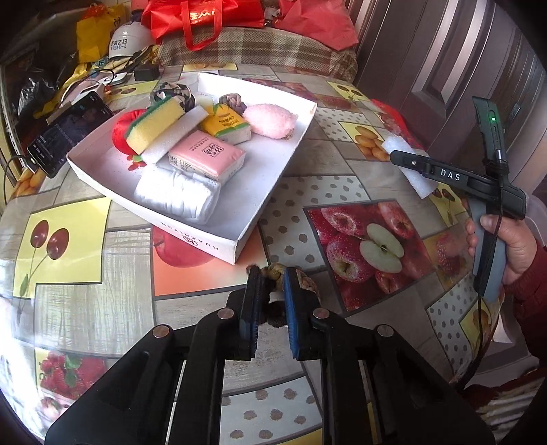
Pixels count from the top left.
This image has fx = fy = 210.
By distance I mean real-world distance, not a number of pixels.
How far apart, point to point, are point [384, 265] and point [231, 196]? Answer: 18.2 centimetres
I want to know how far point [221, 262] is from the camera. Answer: 17.8 centimetres
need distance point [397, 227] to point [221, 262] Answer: 22.2 centimetres
